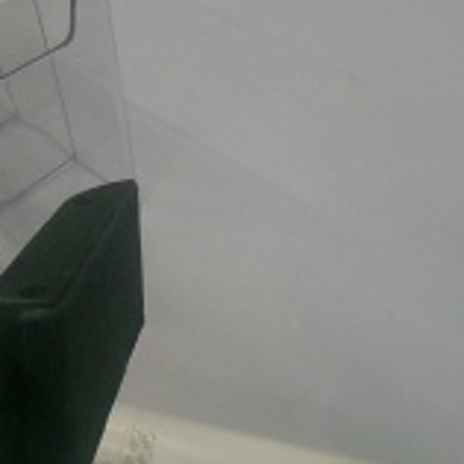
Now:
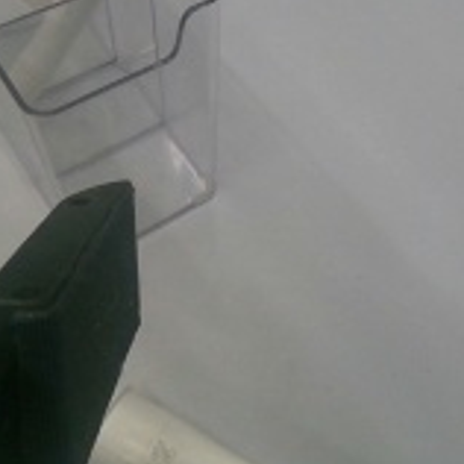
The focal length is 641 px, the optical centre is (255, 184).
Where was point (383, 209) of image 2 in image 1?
[309, 188]
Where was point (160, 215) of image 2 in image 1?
hidden
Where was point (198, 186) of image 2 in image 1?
hidden
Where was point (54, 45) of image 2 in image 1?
out of view
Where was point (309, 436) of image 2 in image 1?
[293, 406]
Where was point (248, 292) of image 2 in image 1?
[196, 289]
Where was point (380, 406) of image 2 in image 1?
[356, 361]
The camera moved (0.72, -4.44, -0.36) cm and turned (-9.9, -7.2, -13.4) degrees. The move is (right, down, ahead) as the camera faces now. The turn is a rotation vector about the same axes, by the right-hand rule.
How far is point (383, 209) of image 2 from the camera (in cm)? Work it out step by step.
Same point in image 1: (309, 188)
Lens distortion: small
Corrected for the turn = (309, 188) rotated by (9.9, 7.2, 13.4) degrees = (403, 99)
Parallax in y = 99 - 209 = -110 px
Pixels from centre = 99 - 184 = -85 px
Depth = (focal length * move down - pixels from centre * move ahead) / parallax = (641 * (-4.44) - (-85) * (-0.36)) / (-110) = (-2846.04 - 30.6) / (-110) = -2876.64 / (-110) = 26.2 cm
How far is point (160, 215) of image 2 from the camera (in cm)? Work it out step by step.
Same point in image 1: hidden, so can't triangulate
Depth by eye ~ 24.6 cm
